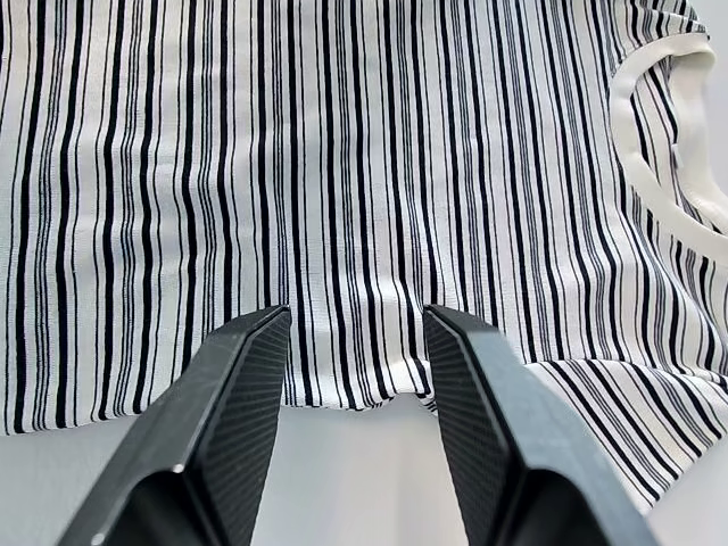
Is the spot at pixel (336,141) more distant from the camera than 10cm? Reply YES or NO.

YES

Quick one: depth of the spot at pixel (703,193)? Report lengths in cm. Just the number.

21.0

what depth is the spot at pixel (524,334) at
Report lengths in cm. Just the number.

18.4

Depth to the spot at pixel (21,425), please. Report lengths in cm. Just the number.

14.9

